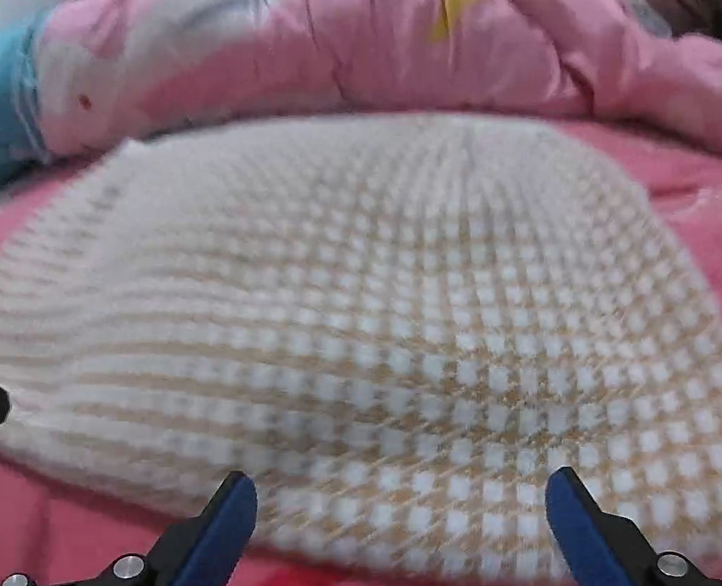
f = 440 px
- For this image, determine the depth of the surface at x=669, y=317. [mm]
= 143
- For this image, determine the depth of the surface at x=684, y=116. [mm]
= 377
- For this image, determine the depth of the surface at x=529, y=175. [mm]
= 233
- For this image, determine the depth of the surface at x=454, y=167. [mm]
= 238
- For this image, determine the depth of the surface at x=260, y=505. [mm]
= 132
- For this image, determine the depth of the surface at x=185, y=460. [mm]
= 134
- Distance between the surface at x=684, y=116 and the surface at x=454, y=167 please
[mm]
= 376
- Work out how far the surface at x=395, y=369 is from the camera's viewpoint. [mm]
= 145
